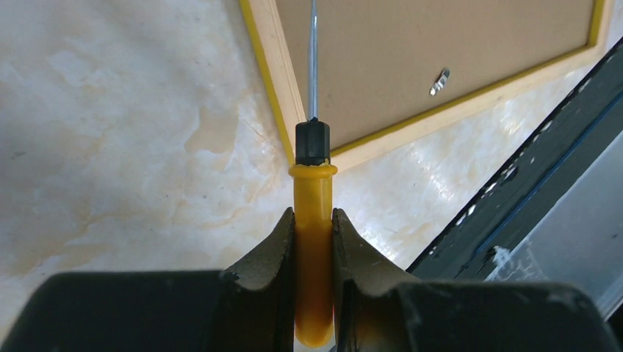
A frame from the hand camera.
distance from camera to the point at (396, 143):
25.0cm
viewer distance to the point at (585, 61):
32.3cm
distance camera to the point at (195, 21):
17.9cm
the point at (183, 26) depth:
17.7cm
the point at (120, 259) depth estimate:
20.9cm
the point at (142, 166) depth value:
19.4cm
